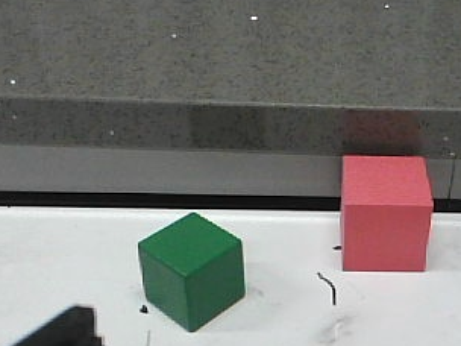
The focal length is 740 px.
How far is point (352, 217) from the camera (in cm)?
50.0
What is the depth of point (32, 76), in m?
0.549
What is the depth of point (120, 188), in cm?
58.2
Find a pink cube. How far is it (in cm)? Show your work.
Position in the image: (387, 198)
Edge pixels: (387, 157), (387, 270)
Size in the image = 270 - 157 = 113 px
Real size: about 8.1 cm
Depth = focal length * real size / size in the image = 740 * 8.1 / 113 = 53.0 cm
